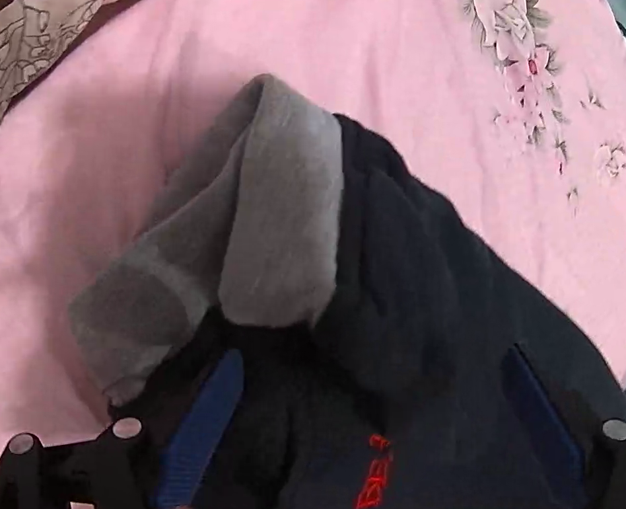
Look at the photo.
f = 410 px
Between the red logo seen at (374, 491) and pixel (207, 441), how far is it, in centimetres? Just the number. 10.7
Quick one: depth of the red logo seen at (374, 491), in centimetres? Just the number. 15.9
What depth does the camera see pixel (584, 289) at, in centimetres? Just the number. 29.9
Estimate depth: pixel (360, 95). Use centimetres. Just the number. 20.0
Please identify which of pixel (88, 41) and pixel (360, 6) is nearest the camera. pixel (88, 41)
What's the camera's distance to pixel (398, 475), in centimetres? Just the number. 16.5
